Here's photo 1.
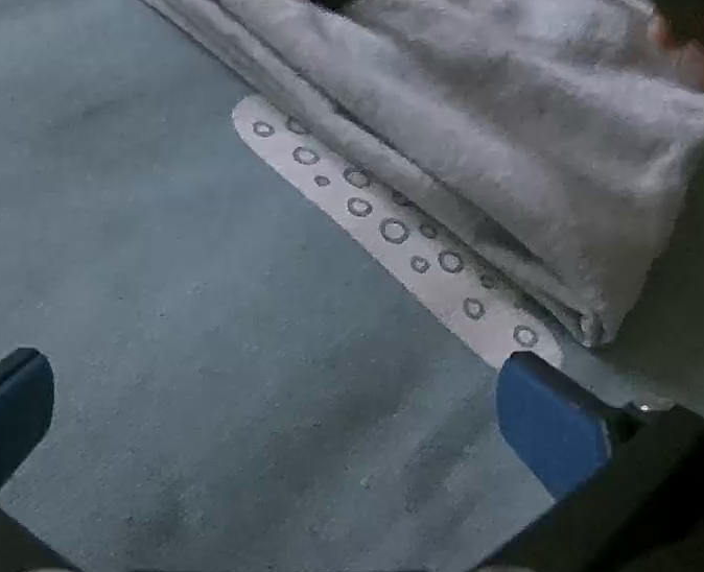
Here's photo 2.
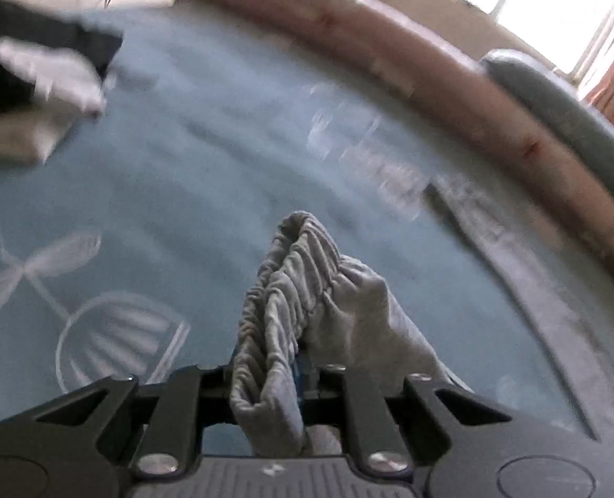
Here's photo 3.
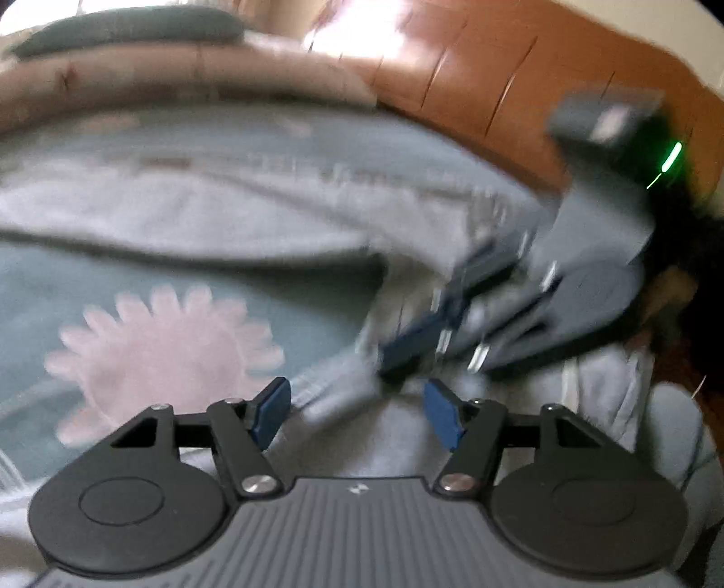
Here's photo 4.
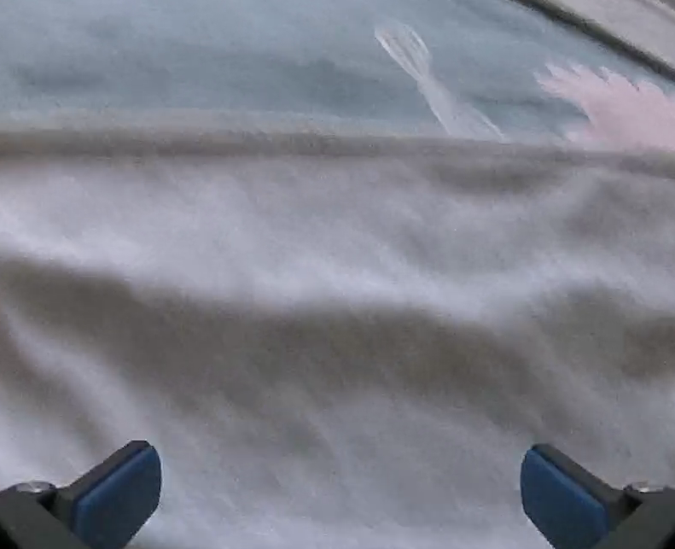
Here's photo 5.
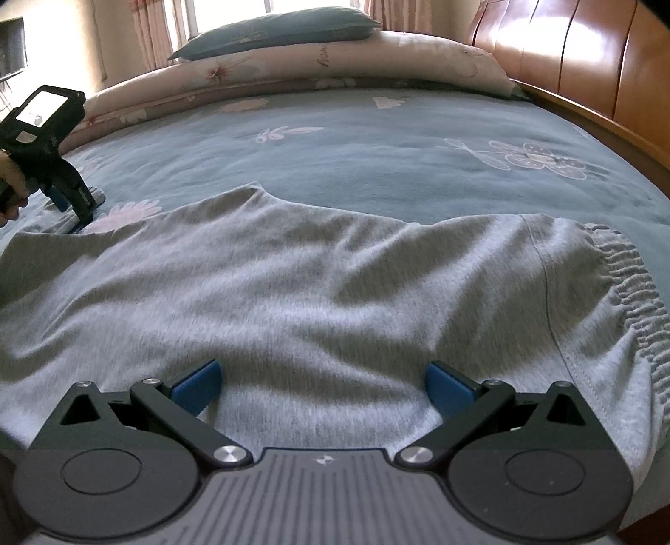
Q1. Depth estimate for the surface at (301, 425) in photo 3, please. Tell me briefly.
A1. Maybe 0.158 m.

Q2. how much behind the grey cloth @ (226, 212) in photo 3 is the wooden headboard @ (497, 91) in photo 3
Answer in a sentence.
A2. I'd say 0.443 m.

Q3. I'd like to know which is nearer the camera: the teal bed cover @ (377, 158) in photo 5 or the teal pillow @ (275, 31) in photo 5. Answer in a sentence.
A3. The teal bed cover is nearer the lens.

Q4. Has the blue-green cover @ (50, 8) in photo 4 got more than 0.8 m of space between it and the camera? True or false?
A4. false

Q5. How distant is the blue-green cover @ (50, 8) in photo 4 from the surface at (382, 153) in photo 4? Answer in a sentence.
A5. That's roughly 0.228 m.

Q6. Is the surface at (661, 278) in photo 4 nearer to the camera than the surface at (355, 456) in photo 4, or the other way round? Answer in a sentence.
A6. The nearer one is the surface at (355, 456) in photo 4.

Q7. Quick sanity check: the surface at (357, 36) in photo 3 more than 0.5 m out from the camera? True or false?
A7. true

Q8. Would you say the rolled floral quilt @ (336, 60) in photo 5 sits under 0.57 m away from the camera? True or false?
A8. false

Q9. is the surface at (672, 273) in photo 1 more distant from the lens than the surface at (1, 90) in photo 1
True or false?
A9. true

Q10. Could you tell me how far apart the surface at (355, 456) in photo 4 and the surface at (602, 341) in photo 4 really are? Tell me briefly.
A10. Roughly 0.100 m in a straight line.

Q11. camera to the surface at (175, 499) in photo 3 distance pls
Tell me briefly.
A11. 0.050 m, roughly.

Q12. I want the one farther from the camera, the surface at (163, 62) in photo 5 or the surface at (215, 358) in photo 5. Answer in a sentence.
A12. The surface at (163, 62) in photo 5 is more distant.

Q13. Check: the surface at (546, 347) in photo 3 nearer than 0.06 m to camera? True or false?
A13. false

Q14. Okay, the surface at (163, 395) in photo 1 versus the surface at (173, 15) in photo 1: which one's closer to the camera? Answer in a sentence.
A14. The surface at (163, 395) in photo 1 is closest.

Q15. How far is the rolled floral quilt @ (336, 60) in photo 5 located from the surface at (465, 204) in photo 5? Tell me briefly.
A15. Estimated: 0.748 m.

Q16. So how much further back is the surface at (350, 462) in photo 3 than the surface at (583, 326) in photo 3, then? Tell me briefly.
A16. Roughly 0.040 m farther from the camera.

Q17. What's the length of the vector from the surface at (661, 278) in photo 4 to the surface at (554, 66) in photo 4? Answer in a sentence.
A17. It's about 0.168 m.

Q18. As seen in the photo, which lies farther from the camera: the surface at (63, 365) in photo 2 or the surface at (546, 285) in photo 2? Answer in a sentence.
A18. The surface at (546, 285) in photo 2 is more distant.

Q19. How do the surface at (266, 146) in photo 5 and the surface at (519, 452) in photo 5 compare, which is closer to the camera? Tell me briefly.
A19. Closer: the surface at (519, 452) in photo 5

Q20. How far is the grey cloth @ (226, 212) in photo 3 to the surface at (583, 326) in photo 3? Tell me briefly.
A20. roughly 0.297 m

